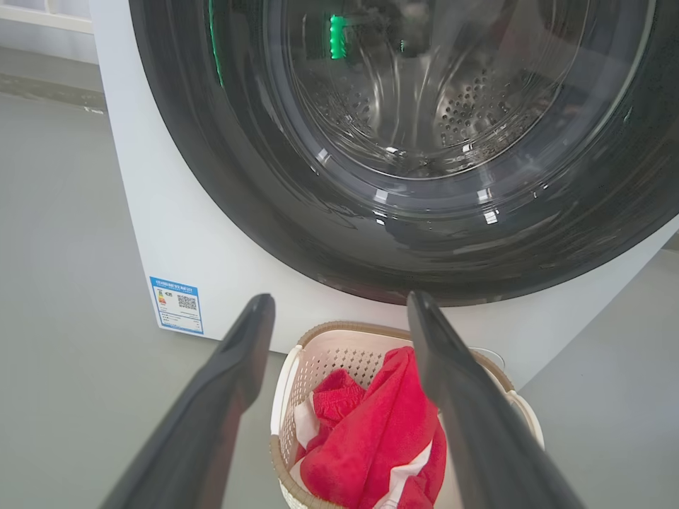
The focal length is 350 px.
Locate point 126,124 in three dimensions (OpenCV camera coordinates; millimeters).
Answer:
(-217, -132, 343)

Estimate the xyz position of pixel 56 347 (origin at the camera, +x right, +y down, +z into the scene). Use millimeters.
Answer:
(-435, 144, 520)

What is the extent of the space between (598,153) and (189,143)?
36.1 centimetres

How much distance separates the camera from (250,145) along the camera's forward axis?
1.042 ft

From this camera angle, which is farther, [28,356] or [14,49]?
[14,49]

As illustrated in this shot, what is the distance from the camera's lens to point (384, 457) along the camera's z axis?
13.97 inches

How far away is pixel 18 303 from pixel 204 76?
1.849 ft

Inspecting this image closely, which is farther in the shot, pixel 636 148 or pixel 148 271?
pixel 148 271

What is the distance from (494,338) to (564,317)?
3.50 inches

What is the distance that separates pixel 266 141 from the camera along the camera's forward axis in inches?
12.64

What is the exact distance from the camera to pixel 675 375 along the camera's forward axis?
70.2 centimetres

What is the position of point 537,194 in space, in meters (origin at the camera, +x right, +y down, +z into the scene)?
(0.189, -0.058, 0.324)

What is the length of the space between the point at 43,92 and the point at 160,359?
0.98 m

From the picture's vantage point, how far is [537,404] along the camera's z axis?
0.59m

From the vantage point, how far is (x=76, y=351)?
52.2 centimetres

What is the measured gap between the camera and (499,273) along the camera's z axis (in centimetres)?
35.7

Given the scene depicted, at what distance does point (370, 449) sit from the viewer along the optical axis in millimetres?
350

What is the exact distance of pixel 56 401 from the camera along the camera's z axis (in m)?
0.46

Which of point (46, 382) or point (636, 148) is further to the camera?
point (46, 382)

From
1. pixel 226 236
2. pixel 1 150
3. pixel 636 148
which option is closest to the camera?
pixel 636 148

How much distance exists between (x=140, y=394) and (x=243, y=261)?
25.6 centimetres

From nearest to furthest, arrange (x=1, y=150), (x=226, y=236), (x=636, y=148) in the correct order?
(x=636, y=148) < (x=226, y=236) < (x=1, y=150)

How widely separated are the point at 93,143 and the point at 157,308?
0.68 meters
